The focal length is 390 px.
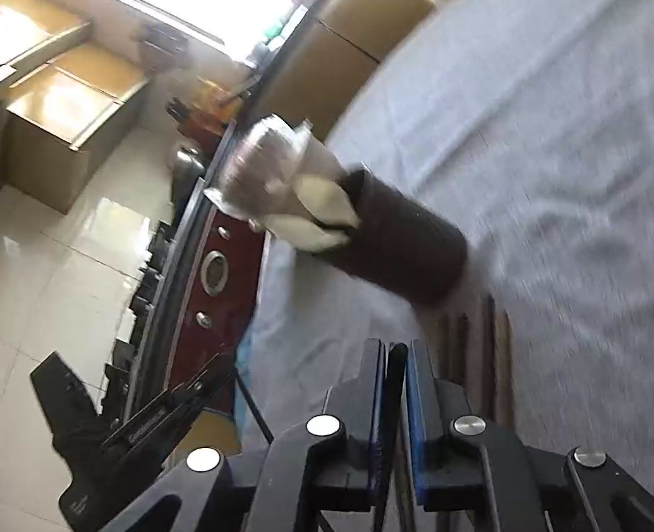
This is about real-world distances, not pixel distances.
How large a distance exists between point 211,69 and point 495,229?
5.637 ft

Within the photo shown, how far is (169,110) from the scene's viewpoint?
1.58 meters

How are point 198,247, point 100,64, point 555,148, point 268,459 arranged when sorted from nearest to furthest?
point 268,459, point 555,148, point 198,247, point 100,64

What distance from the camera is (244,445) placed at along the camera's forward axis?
52.5 centimetres

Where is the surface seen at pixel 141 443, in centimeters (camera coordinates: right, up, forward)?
(-11.1, -10.2, 19.2)

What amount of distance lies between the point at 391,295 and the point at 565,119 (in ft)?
0.71

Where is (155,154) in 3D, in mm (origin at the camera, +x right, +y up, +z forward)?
(-854, 520, 1711)

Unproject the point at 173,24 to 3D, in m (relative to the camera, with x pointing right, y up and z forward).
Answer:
(-0.746, 1.061, 1.423)

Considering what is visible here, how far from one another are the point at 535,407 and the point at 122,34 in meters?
2.02

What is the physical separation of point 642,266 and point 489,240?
12.6cm

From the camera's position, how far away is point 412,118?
18.05 inches

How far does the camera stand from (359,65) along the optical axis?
1.08 metres

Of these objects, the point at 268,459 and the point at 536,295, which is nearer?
the point at 268,459

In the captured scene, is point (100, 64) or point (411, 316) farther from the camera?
point (100, 64)

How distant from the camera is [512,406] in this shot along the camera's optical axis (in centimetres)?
20.2

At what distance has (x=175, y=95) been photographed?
1.65 metres

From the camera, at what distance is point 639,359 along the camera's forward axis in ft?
0.47

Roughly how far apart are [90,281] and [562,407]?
1.38 metres

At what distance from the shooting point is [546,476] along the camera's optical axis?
58mm

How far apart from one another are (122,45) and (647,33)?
1.98 metres

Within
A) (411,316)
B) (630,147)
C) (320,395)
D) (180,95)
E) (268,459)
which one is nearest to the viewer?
(268,459)

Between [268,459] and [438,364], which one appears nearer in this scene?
[268,459]

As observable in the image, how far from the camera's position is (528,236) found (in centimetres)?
23.9
